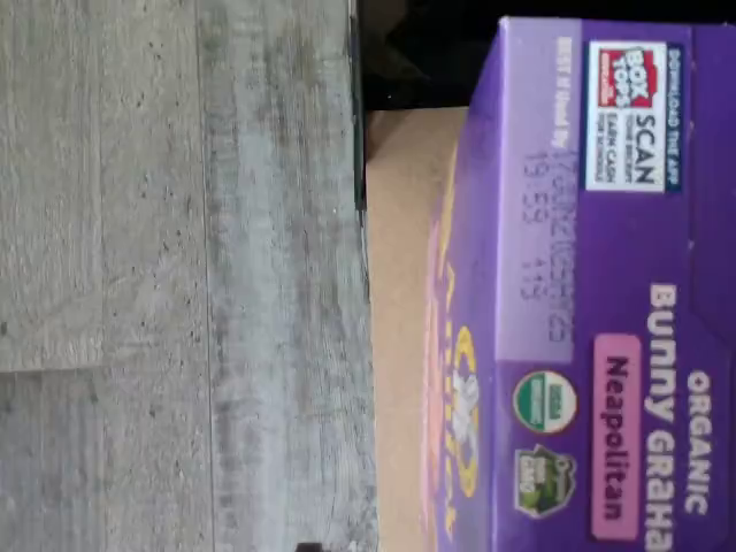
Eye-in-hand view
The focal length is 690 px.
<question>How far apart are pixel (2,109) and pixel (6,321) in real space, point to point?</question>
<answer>~0.118 m</answer>
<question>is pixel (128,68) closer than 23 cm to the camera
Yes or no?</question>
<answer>no</answer>
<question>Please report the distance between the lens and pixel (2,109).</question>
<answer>~0.390 m</answer>
